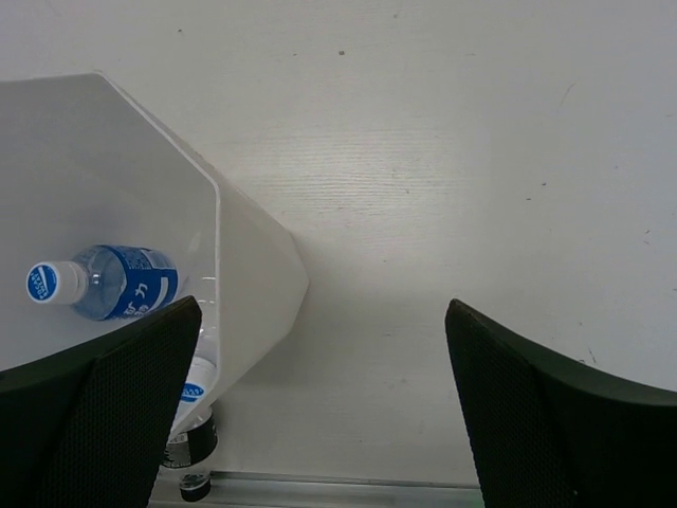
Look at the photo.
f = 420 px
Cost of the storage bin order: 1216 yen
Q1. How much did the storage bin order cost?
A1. The storage bin order cost 1216 yen.

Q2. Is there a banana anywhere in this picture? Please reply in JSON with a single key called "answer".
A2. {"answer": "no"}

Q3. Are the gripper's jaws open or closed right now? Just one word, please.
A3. Open

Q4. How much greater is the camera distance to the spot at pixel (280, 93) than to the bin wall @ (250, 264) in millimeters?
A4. Depth difference is 253 mm.

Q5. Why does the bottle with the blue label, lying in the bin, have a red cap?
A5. Its cap isn't red; it's white with a blue top.

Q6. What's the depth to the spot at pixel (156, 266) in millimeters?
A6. About 357 mm from the camera.

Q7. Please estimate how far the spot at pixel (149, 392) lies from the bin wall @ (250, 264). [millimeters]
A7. ~122 mm

